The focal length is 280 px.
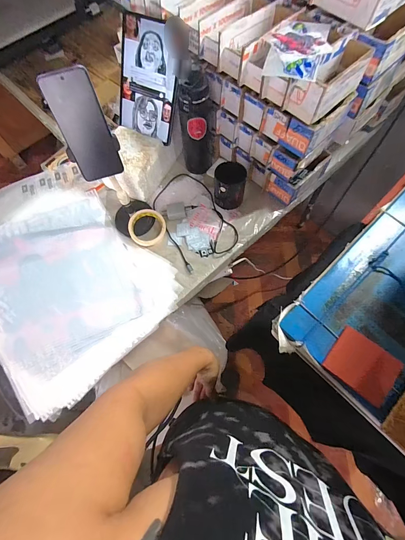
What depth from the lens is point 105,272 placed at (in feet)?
2.276

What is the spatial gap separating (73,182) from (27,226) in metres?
0.189

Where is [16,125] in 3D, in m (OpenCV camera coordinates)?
(-1.209, -0.942, 1.810)

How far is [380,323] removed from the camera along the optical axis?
0.451m

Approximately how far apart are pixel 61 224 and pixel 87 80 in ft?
1.408

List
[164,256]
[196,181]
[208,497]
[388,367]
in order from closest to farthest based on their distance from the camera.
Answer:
[208,497]
[388,367]
[164,256]
[196,181]

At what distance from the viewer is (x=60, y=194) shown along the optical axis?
2.686ft

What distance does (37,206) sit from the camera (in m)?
0.797

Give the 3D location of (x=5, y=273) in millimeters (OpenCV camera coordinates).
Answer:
(-499, 10, 709)

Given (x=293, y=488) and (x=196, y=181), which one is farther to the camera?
(x=196, y=181)

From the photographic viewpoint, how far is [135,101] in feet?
2.414

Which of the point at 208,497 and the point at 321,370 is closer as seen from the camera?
the point at 208,497

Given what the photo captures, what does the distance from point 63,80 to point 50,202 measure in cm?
45.0

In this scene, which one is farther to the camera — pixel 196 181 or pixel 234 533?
pixel 196 181

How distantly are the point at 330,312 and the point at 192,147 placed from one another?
1.776 ft

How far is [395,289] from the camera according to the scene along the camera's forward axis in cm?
46.7

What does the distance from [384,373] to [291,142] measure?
0.477 metres

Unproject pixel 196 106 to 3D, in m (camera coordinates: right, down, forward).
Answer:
(-0.013, -0.378, 0.643)

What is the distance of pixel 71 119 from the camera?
1.510ft

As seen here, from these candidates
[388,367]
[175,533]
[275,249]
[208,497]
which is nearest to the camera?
[175,533]

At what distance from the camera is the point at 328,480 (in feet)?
1.025

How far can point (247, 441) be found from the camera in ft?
1.099

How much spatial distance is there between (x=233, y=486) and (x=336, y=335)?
0.297 metres
